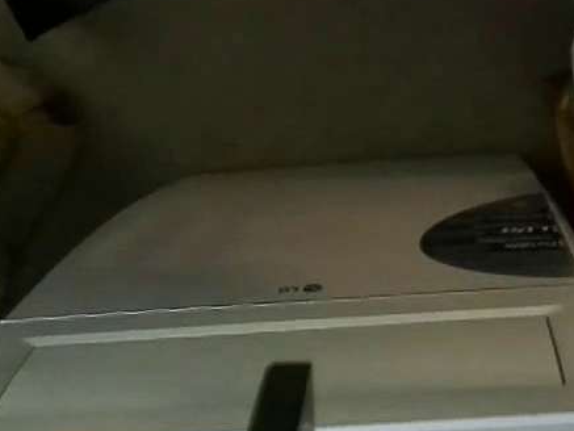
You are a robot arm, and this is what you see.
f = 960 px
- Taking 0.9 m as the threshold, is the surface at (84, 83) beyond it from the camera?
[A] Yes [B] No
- A
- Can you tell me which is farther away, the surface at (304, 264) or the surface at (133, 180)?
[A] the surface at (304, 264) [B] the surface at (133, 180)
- B
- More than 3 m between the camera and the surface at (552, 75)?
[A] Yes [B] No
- B
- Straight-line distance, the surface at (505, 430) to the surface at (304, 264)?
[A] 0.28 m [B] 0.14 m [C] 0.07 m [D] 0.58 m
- A
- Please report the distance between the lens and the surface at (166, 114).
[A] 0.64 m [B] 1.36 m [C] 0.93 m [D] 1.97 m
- B
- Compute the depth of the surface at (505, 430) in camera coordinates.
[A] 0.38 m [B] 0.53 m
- B
